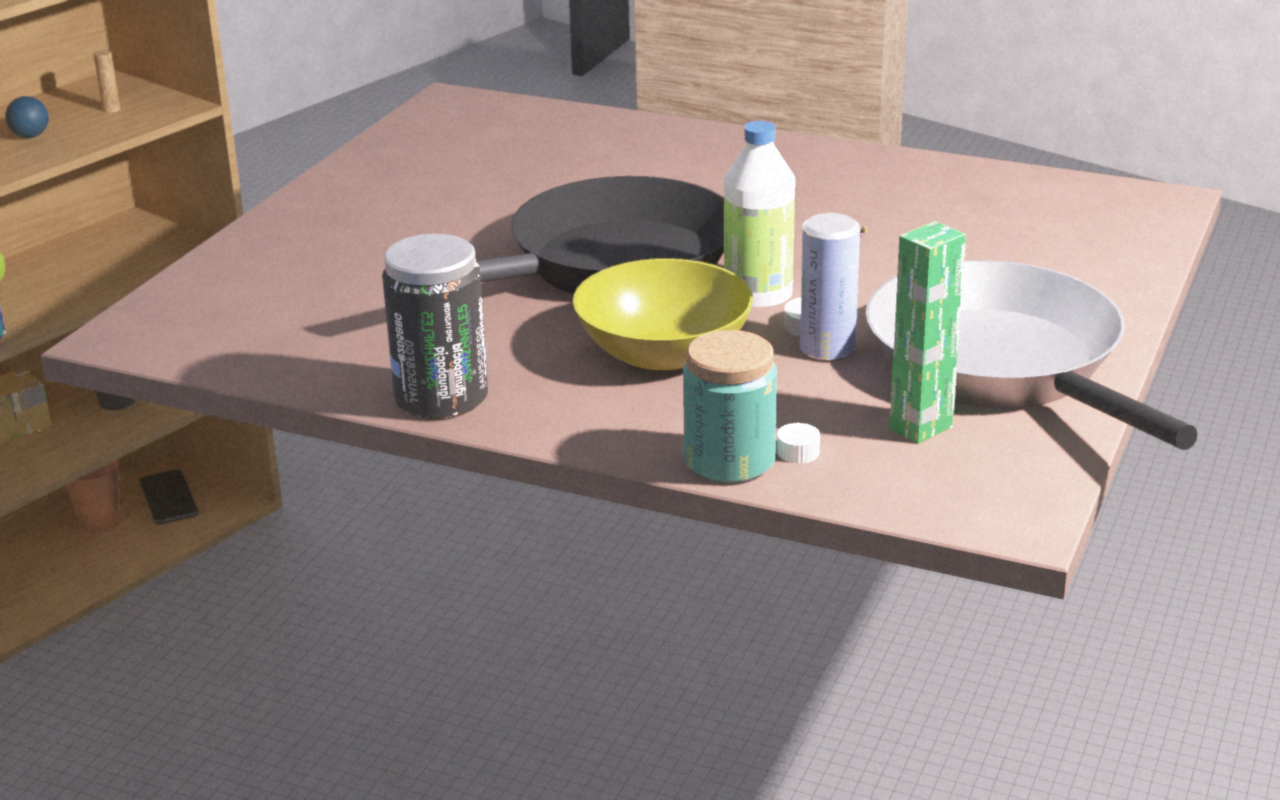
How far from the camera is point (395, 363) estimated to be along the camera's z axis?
173.7 cm

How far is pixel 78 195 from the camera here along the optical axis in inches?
113.07

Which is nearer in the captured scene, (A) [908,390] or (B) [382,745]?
(A) [908,390]

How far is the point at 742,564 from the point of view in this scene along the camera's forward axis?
9.474 ft

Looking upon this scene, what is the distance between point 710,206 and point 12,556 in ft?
4.625

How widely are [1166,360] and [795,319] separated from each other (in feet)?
5.668

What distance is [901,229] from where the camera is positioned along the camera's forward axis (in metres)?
2.087

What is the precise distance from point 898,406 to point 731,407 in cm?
18.0

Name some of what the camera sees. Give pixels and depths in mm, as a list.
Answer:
- jar (729,406): 1603 mm
- pan (1034,341): 1850 mm

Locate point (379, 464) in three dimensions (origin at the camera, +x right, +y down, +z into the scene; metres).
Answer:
(-0.428, 0.106, 3.159)

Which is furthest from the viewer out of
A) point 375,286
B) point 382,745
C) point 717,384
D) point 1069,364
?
point 382,745

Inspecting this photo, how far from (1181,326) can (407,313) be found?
2183 millimetres

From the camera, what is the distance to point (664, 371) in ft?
5.976

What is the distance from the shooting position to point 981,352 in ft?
6.013

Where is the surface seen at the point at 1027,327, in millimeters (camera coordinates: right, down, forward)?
(378, -71, 1875)

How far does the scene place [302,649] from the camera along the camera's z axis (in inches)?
107.35

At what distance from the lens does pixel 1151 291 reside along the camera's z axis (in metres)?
1.946

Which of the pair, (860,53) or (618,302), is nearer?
(618,302)
